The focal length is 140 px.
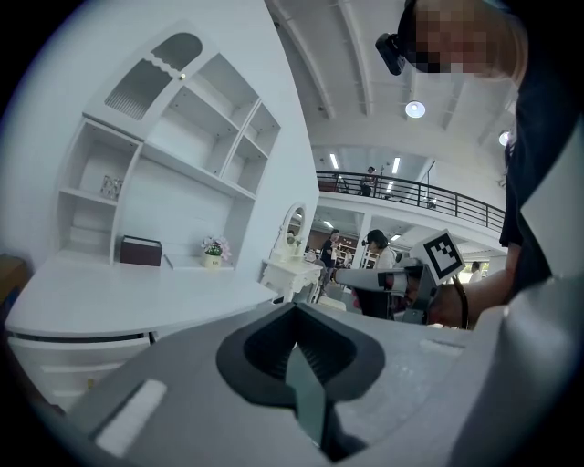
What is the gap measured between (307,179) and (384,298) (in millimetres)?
2051

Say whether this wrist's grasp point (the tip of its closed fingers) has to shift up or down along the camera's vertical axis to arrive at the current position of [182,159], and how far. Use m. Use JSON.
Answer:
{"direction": "up", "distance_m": 0.380}

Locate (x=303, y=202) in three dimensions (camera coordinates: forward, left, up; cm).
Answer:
(194.9, -15.3, 44.3)

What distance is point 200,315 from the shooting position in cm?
34.6

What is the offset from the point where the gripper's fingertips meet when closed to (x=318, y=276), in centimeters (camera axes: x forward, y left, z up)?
(197.4, -38.6, -62.2)

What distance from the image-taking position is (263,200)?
1.285 meters

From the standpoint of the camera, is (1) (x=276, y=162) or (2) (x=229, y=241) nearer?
(2) (x=229, y=241)

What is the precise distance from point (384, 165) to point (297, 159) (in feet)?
16.900

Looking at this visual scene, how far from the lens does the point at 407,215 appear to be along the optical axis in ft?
10.721

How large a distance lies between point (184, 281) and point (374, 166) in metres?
6.680

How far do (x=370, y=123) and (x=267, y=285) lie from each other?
616.2 centimetres

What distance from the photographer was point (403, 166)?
14.258ft

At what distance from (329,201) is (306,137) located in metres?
2.712

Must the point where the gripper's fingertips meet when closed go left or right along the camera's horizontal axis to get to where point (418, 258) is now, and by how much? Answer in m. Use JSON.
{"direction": "right", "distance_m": 0.179}

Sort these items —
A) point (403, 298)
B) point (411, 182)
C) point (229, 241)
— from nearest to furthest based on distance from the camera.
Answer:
1. point (403, 298)
2. point (229, 241)
3. point (411, 182)

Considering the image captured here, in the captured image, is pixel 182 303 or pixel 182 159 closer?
pixel 182 303

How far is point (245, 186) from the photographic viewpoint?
0.954m

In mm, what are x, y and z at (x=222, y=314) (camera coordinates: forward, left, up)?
(401, 240, -275)

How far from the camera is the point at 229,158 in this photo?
663 mm

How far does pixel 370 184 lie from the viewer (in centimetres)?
412.0

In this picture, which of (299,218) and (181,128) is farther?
(299,218)

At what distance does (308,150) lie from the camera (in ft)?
6.121

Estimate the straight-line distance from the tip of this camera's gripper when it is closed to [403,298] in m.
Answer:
0.181

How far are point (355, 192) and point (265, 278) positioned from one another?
420.4 centimetres

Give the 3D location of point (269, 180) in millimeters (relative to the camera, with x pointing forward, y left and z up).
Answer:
(1290, 226, 526)

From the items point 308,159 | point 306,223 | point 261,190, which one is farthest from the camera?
point 306,223

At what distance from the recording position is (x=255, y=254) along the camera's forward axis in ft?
4.484
